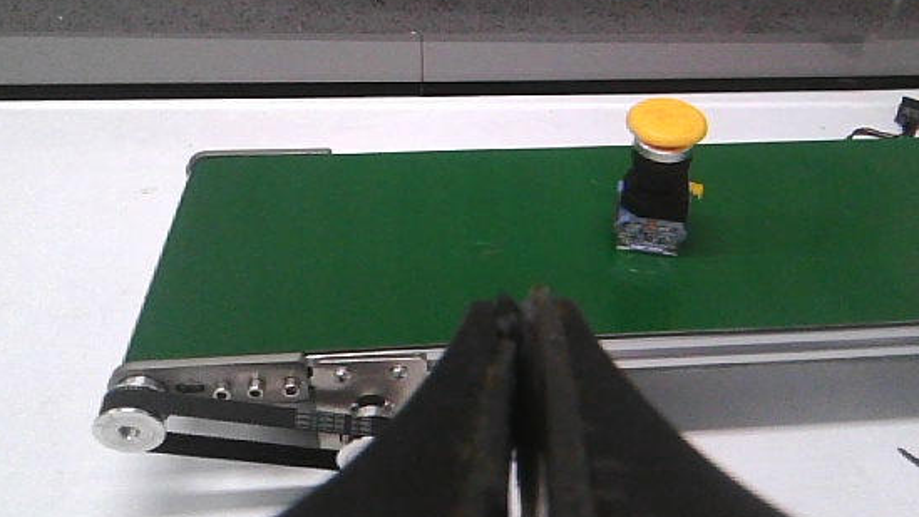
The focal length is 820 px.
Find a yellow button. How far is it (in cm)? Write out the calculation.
Position in the image: (663, 122)
Edges: (628, 124), (707, 124)
Span in pixels = 707 - 628 = 79 px
True span: about 3.6 cm
Distance from the camera = focal length * true span / span in pixels = 820 * 3.6 / 79 = 37.4 cm
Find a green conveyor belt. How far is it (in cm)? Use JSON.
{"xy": [295, 251], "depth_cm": 41.0}
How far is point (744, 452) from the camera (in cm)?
41.1
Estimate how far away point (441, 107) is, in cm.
65.1
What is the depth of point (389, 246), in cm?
41.7
